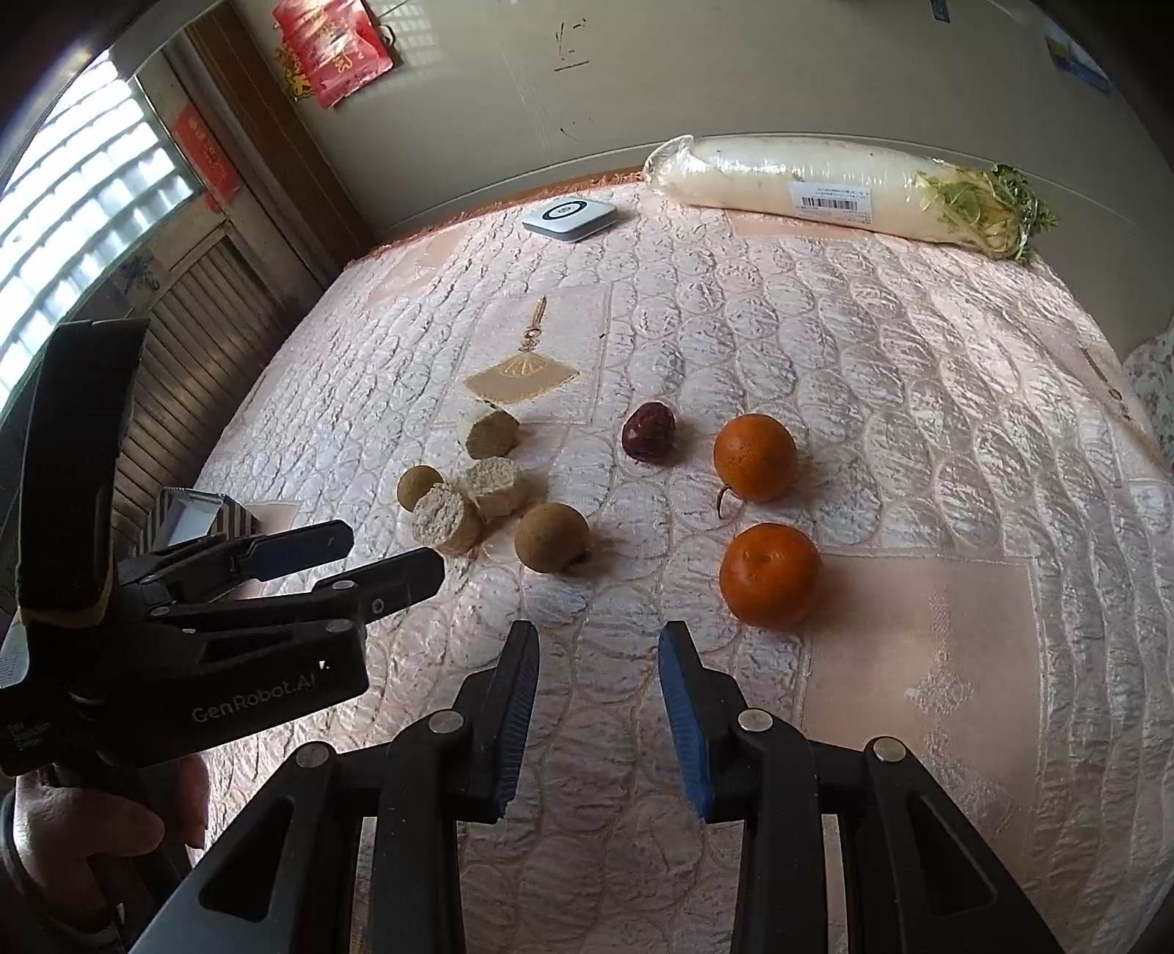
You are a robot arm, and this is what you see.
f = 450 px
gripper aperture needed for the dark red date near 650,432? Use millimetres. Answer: 22 millimetres
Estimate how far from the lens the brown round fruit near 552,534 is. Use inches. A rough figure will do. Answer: 7 inches
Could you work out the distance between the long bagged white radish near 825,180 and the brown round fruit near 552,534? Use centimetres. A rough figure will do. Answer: 31 centimetres
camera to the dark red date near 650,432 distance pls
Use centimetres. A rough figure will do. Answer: 18 centimetres
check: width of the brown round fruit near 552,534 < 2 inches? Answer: Yes
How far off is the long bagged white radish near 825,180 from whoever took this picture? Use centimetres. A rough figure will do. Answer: 22 centimetres
